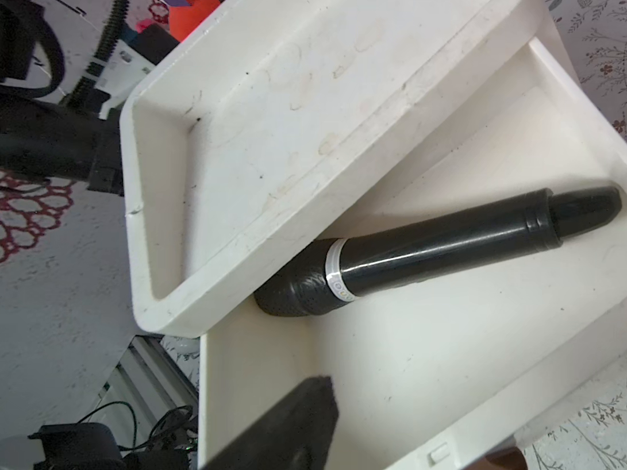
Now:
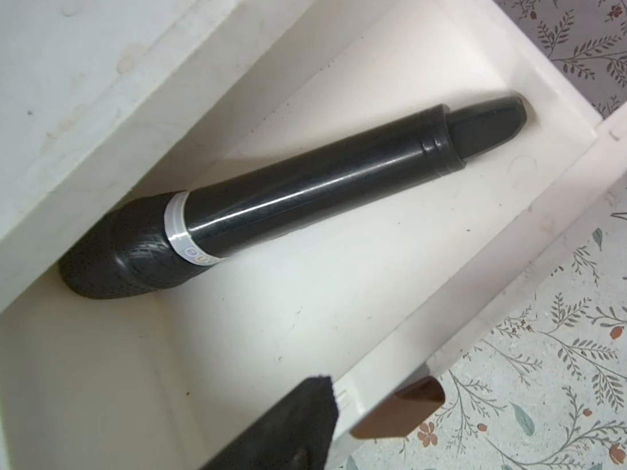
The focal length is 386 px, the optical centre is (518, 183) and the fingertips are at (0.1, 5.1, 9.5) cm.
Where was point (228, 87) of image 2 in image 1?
[388, 169]
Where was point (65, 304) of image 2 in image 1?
[253, 317]
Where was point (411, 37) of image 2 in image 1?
[527, 128]
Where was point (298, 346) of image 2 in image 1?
[405, 390]
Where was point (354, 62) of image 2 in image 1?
[478, 146]
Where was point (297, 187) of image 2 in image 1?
[423, 247]
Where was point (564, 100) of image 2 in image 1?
out of view
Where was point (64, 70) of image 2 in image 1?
[286, 148]
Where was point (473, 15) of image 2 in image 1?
[580, 116]
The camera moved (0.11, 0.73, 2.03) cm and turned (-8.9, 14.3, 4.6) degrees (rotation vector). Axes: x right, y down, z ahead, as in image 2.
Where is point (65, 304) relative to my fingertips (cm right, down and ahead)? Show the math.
Match in image 1: (253, 317)
Lens distortion: small
Without the rotation = (253, 317) rotated by (8.9, -14.3, -4.6) degrees = (112, 304)
Parallax in x = 112 - 65 = 47 px
Pixels from centre = 112 - 518 = -406 px
Depth = (focal length * move right - pixels from centre * move ahead) / parallax = (386 * 0.11 - (-406) * 2.03) / 47 = (42.46 - (-824.18)) / 47 = 866.64 / 47 = 18.4 cm
Right of the camera ≈ -21.7 cm
Down from the camera ≈ 5.5 cm
From the fingertips = (right, down, depth) - fingertips = (-21.7, 5.5, 18.4) - (0.1, 5.1, 9.5) = (-21.8, 0.4, 8.9) cm
Between the fingers? no
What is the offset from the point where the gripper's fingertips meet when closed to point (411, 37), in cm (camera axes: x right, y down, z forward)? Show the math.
Match in image 1: (527, 128)
Lens distortion: small, but non-square pixels can throw off triangulation
Depth by eye ≈ 21.6 cm
Right of the camera ≈ -6.0 cm
Down from the camera ≈ -7.6 cm
From the fingertips = (right, down, depth) - fingertips = (-6.0, -7.6, 21.6) - (0.1, 5.1, 9.5) = (-6.1, -12.7, 12.1) cm
Between the fingers? no
